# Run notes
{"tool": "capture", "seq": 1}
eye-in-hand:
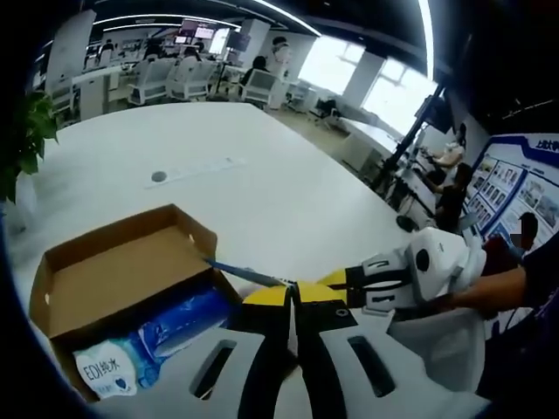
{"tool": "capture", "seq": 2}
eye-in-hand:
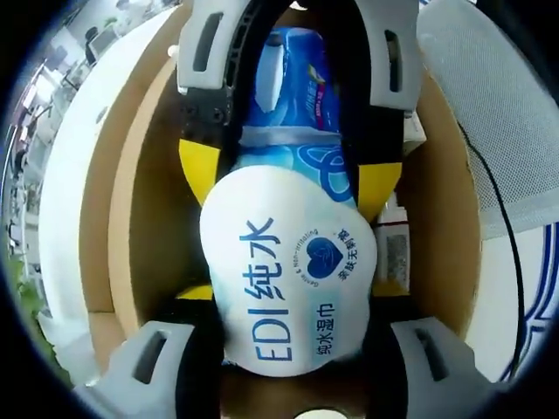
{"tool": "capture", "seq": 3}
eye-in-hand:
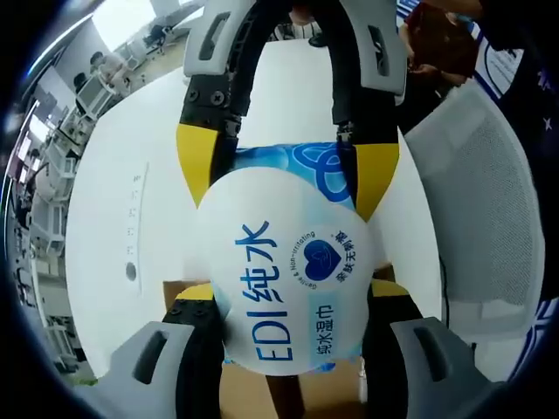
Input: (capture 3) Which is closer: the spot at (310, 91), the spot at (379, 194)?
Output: The spot at (379, 194)
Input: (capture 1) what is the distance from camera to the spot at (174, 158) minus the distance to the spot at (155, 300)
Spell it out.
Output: Twenty-nine centimetres
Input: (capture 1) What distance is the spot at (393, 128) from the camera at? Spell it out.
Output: Three hundred eighty-three centimetres
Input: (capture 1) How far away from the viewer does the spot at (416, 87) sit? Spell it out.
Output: Three hundred fourteen centimetres
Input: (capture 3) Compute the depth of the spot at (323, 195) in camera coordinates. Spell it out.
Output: Seven centimetres
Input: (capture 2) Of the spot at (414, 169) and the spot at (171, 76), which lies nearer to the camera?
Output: The spot at (171, 76)
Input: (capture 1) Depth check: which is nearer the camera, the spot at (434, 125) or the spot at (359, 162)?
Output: The spot at (434, 125)
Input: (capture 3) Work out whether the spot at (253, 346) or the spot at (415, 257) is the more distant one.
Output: The spot at (415, 257)
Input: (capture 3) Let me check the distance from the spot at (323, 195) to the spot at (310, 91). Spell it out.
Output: Thirty-eight centimetres
